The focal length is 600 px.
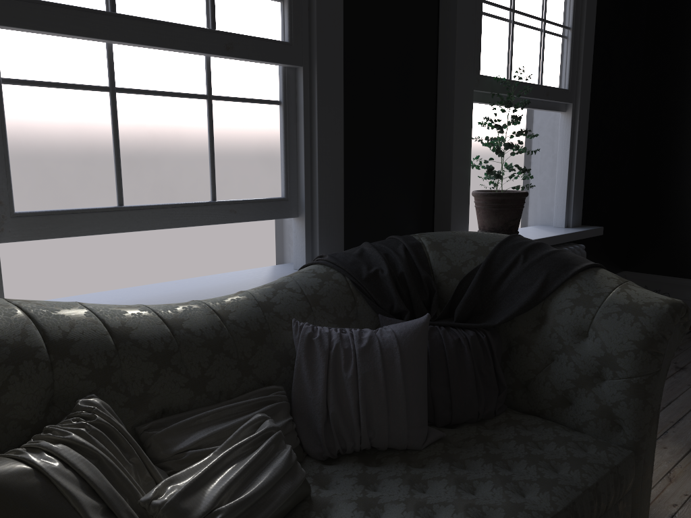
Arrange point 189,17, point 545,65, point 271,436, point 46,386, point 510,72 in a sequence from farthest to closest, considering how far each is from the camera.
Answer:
point 545,65 → point 510,72 → point 189,17 → point 271,436 → point 46,386

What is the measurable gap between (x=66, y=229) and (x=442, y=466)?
1606 mm

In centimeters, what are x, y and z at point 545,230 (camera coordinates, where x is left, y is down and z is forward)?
(-159, -32, 475)

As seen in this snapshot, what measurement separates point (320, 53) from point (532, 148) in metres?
2.83

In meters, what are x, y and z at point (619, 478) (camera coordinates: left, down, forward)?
(-0.95, 0.72, 2.08)

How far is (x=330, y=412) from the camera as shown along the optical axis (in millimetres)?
2043

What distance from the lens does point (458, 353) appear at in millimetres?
2374

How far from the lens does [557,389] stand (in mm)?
2400

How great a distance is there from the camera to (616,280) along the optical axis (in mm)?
2414

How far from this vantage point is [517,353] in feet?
8.24

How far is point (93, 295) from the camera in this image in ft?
8.17

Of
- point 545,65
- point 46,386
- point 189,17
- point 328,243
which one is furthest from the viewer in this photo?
point 545,65

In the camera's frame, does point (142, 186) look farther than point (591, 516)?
Yes

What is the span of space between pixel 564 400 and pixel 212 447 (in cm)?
141

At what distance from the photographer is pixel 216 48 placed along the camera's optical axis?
2.51m

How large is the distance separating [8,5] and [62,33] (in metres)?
0.18

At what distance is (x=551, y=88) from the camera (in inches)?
176

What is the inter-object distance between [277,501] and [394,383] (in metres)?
0.65

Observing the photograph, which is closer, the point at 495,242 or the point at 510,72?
the point at 495,242

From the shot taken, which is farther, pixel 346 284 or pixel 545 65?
pixel 545 65

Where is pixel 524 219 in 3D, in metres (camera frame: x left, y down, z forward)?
(-1.57, -0.45, 5.26)

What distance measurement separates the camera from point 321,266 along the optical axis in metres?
2.53

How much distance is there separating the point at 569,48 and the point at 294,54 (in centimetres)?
277
